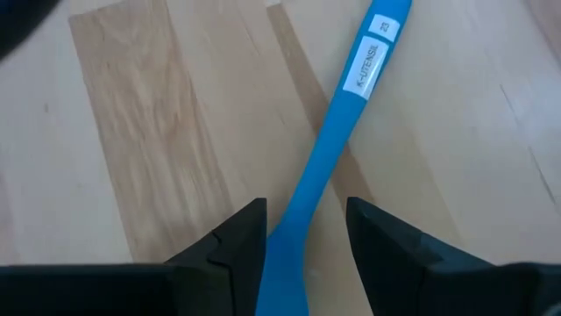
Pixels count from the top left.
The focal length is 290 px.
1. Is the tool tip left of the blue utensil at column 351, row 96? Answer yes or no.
yes
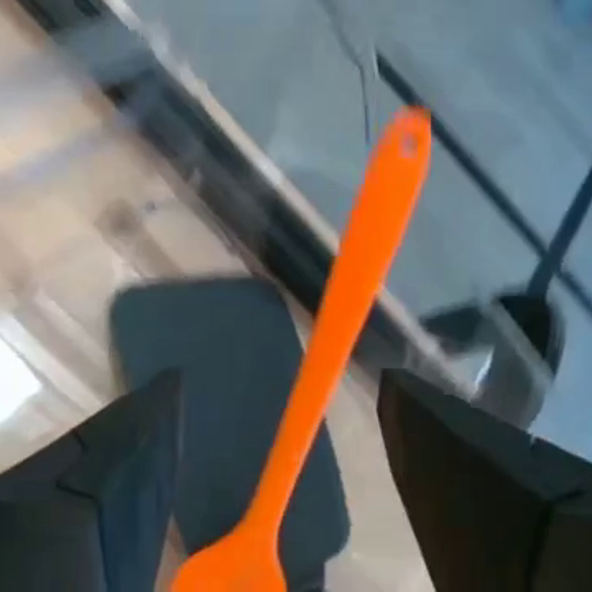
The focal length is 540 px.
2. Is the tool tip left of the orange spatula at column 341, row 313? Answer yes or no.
yes
